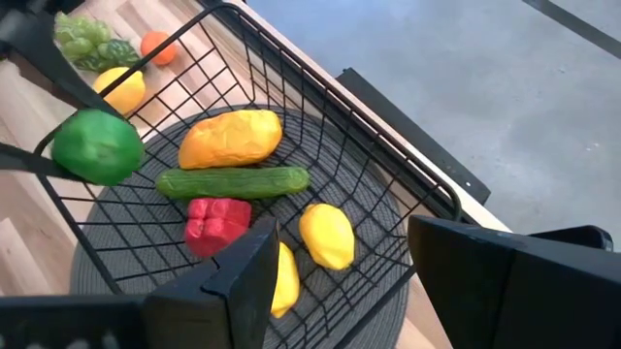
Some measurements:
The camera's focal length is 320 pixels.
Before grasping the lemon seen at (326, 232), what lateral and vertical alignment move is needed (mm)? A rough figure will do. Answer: left: 2; down: 99
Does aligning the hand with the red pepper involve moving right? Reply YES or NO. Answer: NO
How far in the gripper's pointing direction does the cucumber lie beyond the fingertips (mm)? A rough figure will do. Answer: 210
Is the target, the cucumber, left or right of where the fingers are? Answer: left
